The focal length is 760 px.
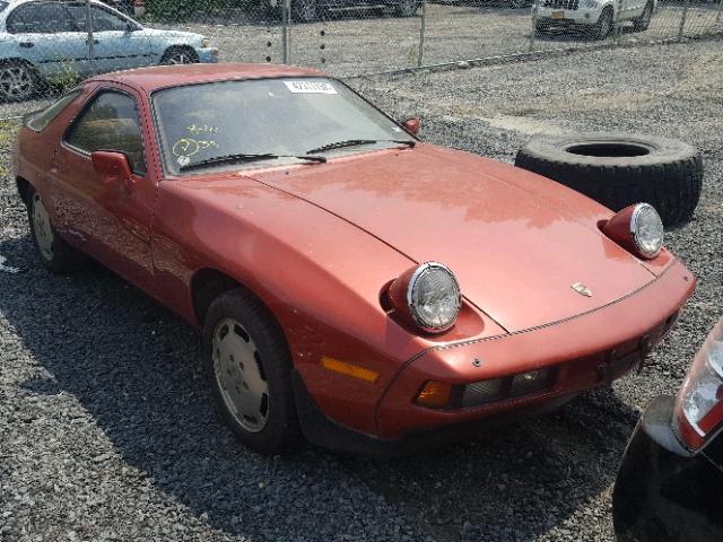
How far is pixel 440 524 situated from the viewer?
255 cm

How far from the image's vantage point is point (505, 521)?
2555mm

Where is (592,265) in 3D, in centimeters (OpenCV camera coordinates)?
(87, -2, 287)

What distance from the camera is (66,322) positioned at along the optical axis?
4.11 metres

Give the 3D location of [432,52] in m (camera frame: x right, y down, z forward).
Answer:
(1.35, -4.18, 14.57)

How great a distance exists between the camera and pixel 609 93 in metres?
10.9

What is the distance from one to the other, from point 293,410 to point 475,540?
77cm

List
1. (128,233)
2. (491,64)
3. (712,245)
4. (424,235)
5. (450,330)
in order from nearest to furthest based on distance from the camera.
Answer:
(450,330)
(424,235)
(128,233)
(712,245)
(491,64)

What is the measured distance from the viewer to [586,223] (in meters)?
3.23

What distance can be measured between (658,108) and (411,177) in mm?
7400

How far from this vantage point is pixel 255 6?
18.8 m

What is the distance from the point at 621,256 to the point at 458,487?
1.11 metres

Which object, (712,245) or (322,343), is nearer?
(322,343)

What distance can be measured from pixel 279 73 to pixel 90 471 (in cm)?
226

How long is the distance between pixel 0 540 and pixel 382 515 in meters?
1.26

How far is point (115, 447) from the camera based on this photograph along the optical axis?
300 cm

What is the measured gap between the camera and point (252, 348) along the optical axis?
285 cm

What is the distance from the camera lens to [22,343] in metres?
3.87

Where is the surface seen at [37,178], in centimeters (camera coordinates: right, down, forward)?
(-194, -55, 455)

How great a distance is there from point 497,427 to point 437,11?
21.2 meters

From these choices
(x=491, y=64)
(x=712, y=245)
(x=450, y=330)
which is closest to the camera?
(x=450, y=330)

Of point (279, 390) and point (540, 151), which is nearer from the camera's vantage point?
point (279, 390)
